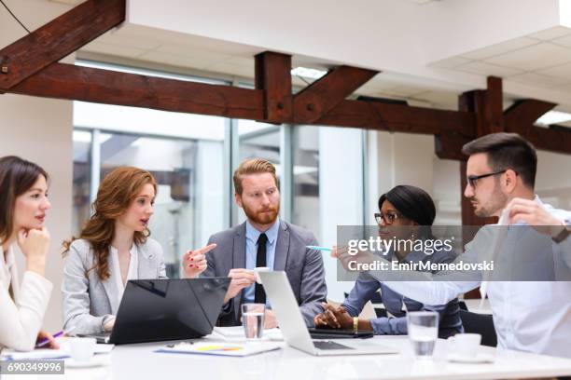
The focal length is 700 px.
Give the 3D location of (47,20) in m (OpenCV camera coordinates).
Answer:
(-1.83, -1.30, 5.33)

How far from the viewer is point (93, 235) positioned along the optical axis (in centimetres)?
306

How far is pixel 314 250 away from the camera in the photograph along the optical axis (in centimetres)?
342

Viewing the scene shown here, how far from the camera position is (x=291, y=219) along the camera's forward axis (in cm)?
784

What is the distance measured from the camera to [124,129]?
787cm

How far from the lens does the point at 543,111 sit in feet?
24.2

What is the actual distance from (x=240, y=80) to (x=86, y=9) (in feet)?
8.29

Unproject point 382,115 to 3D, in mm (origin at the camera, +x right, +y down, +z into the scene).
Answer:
(896, -691, 6391)

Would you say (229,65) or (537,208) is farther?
(229,65)

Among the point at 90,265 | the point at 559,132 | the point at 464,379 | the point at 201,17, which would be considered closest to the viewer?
the point at 464,379

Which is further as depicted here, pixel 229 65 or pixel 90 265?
pixel 229 65

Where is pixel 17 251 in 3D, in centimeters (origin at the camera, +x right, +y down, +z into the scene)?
(-199, 46, 515)

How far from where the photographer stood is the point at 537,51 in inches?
229

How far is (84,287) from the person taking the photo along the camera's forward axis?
115 inches

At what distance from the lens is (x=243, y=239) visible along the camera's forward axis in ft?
11.6

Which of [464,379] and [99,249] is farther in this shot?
[99,249]

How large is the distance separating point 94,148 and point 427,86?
11.7 ft

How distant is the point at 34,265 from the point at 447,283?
158 centimetres

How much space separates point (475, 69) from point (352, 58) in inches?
52.9

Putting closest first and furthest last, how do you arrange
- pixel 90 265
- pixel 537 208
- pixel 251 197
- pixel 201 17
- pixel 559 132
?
pixel 537 208 → pixel 90 265 → pixel 251 197 → pixel 201 17 → pixel 559 132

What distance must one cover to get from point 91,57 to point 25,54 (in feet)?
5.71

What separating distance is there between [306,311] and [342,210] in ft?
16.3

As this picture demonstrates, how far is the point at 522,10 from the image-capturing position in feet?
17.6
